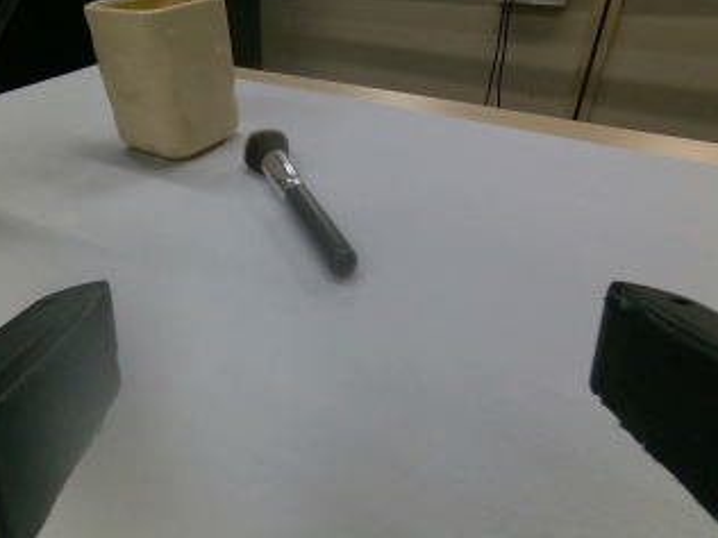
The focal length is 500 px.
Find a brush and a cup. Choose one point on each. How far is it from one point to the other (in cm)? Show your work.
Brush: pixel (305, 209), depth ≈ 29.2 cm
Cup: pixel (160, 71), depth ≈ 34.2 cm
Gap in the image plane ≈ 14.4 cm
Depth gap = 34.2 − 29.2 = 5.0 cm
Total distance = √(gap in the image plane² + depth gap²) = √(14.4² + 5.0²) = 15.2 cm
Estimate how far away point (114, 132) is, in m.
0.445
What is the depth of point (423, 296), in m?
0.248
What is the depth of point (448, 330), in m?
0.228
